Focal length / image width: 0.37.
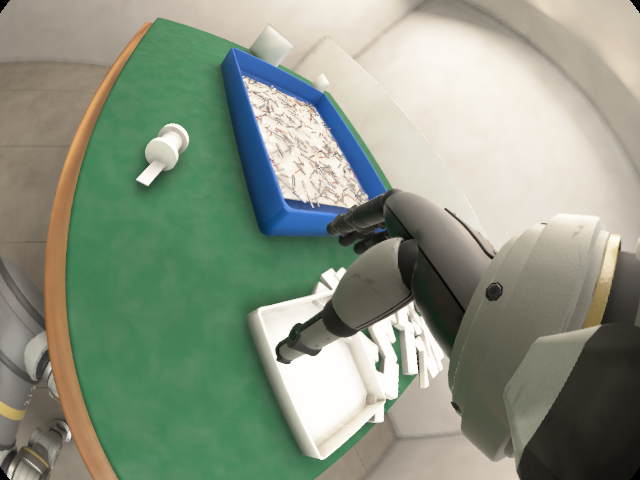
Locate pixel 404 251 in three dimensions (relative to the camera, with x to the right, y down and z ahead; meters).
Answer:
(0.028, 0.004, 0.075)

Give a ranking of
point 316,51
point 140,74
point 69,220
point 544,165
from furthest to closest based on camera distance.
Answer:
point 316,51 → point 544,165 → point 140,74 → point 69,220

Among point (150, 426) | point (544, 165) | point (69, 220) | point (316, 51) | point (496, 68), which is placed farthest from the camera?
point (316, 51)

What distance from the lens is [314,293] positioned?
45.6cm

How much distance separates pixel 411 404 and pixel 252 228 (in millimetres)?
1572

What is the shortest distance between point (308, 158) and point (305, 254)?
0.329 m

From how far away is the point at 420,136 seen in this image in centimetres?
123.5

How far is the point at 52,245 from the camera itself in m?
0.190

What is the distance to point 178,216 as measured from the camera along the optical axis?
34.5 cm

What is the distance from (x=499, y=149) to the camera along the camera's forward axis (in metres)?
1.265

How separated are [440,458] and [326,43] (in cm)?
333.7

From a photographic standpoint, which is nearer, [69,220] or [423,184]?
[69,220]

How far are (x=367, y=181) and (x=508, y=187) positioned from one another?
118.7cm

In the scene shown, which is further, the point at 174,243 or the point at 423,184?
the point at 423,184

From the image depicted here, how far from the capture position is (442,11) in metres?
1.315

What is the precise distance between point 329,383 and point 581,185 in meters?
1.906

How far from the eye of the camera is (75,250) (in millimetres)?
197

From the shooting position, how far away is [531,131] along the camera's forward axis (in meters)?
1.070

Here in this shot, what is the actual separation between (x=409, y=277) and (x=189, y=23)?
232.9 centimetres

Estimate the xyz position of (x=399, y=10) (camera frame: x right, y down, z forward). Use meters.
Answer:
(0.825, -2.381, 1.523)

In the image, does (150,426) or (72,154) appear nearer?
(150,426)

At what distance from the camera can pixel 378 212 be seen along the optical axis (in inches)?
4.83

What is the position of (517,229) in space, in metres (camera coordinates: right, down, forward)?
(1.346, -0.072, 1.217)
